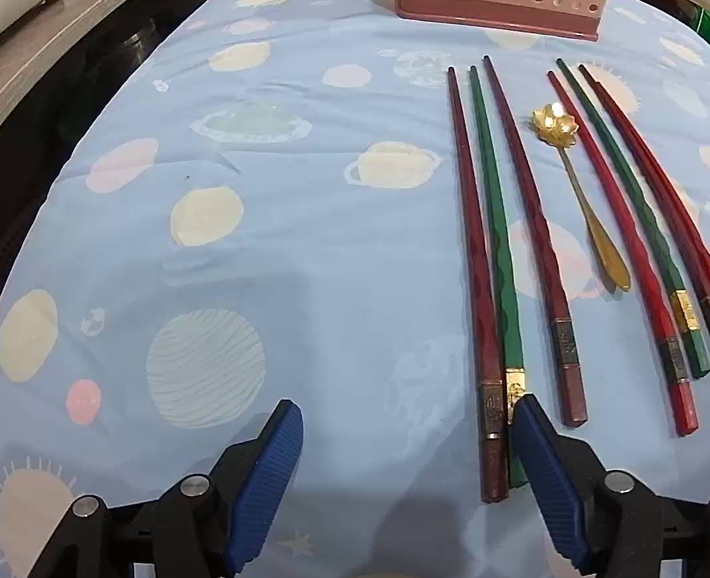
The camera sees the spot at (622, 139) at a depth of 8 inches.
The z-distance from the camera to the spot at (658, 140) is 8 inches.
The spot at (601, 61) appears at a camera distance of 10 inches.
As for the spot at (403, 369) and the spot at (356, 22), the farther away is the spot at (356, 22).
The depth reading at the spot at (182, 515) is 3 inches.
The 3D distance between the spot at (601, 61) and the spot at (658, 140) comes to 4 inches.
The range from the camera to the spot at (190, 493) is 3 inches.
